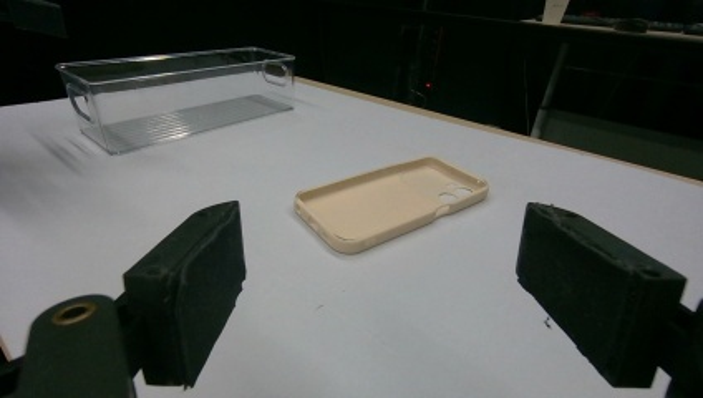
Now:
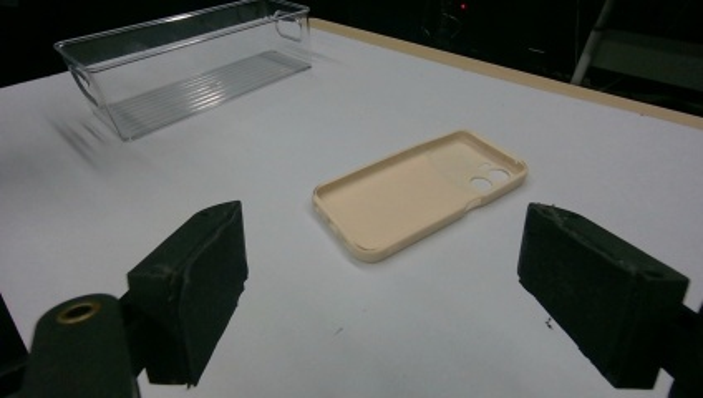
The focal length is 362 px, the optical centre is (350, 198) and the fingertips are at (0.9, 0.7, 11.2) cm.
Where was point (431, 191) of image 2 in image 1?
[404, 201]
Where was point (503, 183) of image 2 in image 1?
[468, 195]
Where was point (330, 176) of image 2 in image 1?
[311, 185]
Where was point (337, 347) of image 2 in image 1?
[318, 319]
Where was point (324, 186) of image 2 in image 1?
[306, 192]
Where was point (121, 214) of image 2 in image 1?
[104, 213]
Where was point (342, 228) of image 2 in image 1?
[323, 223]
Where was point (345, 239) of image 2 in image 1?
[325, 233]
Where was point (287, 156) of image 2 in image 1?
[270, 172]
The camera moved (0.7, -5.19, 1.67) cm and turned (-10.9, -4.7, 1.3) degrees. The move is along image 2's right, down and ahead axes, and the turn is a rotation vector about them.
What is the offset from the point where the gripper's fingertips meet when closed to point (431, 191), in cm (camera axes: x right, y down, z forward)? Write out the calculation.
In image 1: (404, 201)
Lens distortion: small
Corrected for the turn = (404, 201) rotated by (10.9, 4.7, -1.3) degrees = (435, 129)
Shift in y = 129 - 191 = -62 px
Pixels from centre = 129 - 198 = -69 px
Depth = (focal length * move down - pixels from centre * move ahead) / shift = (362 * (-5.19) - (-69) * 1.67) / (-62) = (-1878.78 - (-115.23)) / (-62) = -1763.55 / (-62) = 28.4 cm
Right of the camera = (x - centre x) * depth / focal length = (431 - 350) * 28.4 / 362 = 6.4 cm
Down from the camera = (y - centre y) * depth / focal length = (191 - 198) * 28.4 / 362 = -0.5 cm
Offset = (right, down, depth) - fingertips = (6.4, -0.5, 28.4) - (0.9, 0.7, 11.2) = (5.5, -1.2, 17.2) cm
Between the fingers? no
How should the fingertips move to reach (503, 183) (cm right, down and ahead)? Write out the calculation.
In image 1: (468, 195)
Lens distortion: small
Corrected for the turn = (468, 195) rotated by (10.9, 4.7, -1.3) degrees = (504, 121)
Shift in y = 121 - 183 = -62 px
Pixels from centre = 121 - 198 = -77 px
Depth = (focal length * move down - pixels from centre * move ahead) / shift = (362 * (-5.19) - (-77) * 1.67) / (-62) = (-1878.78 - (-128.59)) / (-62) = -1750.19 / (-62) = 28.2 cm
Right of the camera = (x - centre x) * depth / focal length = (503 - 350) * 28.2 / 362 = 11.9 cm
Down from the camera = (y - centre y) * depth / focal length = (183 - 198) * 28.2 / 362 = -1.2 cm
Offset = (right, down, depth) - fingertips = (11.9, -1.2, 28.2) - (0.9, 0.7, 11.2) = (11.0, -1.9, 17.0) cm
Between the fingers? no
